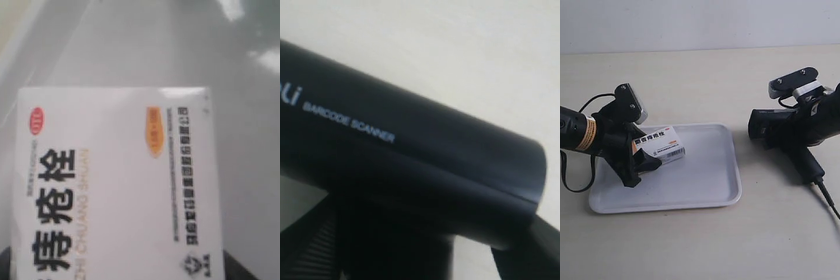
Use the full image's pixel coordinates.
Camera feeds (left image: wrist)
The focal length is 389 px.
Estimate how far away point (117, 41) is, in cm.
16.5
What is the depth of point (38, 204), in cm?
10.2
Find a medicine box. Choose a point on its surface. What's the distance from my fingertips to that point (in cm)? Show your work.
Where the fingertips would meet: pixel (122, 276), depth ≈ 12.0 cm
Medicine box: pixel (118, 239), depth ≈ 9.7 cm
Ahead = object depth − fingertip depth = 9.7 − 12.0 = -2.3 cm
Right of the fingertips ≈ -0.1 cm
Down from the fingertips ≈ -1.5 cm
Total distance = √(ahead² + right² + down²) = √((-2.3)² + (-0.1)² + (-1.5)²) = 2.7 cm
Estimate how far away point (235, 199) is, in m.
0.138
